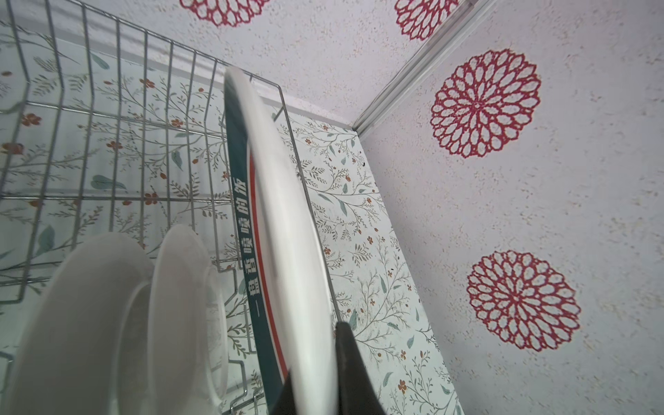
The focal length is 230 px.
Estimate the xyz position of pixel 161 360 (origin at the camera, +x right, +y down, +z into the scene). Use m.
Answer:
(-0.090, 0.079, 0.123)

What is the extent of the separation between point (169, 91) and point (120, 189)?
188 millimetres

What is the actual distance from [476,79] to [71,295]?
66.4 centimetres

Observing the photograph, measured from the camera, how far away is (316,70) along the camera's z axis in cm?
54.3

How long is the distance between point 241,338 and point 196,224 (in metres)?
0.152

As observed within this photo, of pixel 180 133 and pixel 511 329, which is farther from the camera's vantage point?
pixel 511 329

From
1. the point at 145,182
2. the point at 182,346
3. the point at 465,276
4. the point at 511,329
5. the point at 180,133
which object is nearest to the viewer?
the point at 182,346

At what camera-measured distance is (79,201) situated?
0.257 m

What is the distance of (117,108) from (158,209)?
15.5 centimetres

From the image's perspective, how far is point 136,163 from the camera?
308mm

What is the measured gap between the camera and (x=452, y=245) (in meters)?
0.539

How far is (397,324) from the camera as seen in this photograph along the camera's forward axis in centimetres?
45.5

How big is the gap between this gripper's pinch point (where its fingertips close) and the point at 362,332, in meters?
0.351

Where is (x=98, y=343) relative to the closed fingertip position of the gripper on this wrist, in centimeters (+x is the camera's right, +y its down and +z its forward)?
(-12.1, 1.9, 2.7)

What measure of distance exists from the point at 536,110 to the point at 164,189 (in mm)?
631

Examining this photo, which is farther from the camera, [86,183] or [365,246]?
[365,246]

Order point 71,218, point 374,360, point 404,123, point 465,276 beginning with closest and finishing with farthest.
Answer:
point 71,218
point 374,360
point 465,276
point 404,123

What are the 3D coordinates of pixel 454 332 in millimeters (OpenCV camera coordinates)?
(285, 277, 529)

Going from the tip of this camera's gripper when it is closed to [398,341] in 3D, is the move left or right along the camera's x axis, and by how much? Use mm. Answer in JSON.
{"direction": "right", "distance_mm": 132}

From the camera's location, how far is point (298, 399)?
5.8 centimetres

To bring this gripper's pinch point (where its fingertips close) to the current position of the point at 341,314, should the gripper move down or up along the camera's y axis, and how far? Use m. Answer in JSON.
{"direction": "down", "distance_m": 0.127}

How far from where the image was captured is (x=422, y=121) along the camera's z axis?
60.4 centimetres

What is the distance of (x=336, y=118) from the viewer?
2.274ft

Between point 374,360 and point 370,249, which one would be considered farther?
point 370,249

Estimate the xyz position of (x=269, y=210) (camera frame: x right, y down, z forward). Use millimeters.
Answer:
(-21, 3, 81)

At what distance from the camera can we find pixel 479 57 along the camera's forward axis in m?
0.500

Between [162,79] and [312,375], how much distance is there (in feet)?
1.596
